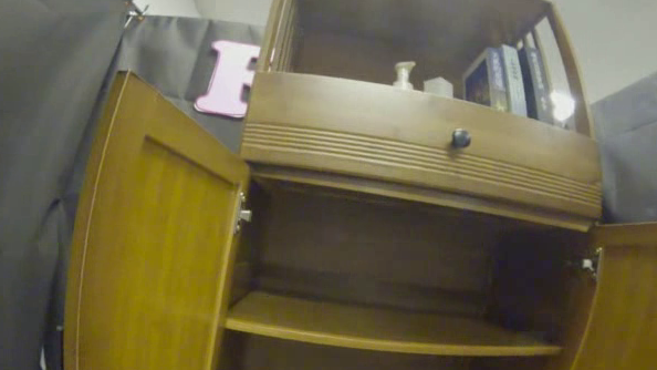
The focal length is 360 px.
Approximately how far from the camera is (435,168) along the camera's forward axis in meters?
0.493

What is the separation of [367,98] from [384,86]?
36mm

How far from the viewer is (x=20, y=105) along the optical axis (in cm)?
70.5

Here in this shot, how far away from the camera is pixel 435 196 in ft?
1.627

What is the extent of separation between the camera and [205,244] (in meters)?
0.387

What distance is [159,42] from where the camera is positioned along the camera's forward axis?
1127 millimetres

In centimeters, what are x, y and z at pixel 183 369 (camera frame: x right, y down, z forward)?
(-16.7, 24.9, 34.3)

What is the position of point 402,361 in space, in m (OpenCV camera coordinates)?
(0.206, 0.496, 0.786)

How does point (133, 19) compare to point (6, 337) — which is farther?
point (133, 19)

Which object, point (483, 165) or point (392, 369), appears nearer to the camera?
point (483, 165)

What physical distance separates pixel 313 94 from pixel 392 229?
1.452 feet

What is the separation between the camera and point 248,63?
45.61 inches

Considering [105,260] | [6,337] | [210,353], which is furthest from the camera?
[6,337]

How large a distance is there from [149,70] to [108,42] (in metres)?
0.236

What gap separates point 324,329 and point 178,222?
32.3 cm

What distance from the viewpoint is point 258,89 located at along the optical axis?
0.515m

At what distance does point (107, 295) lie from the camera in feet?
0.647

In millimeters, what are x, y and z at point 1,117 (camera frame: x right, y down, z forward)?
(-864, -246, 643)

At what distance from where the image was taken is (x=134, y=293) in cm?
23.4

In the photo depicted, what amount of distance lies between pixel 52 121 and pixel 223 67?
61.5 centimetres

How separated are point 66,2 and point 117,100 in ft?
3.752

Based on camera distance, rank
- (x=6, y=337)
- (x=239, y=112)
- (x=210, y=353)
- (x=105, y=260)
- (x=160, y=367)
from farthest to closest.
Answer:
(x=239, y=112)
(x=6, y=337)
(x=210, y=353)
(x=160, y=367)
(x=105, y=260)
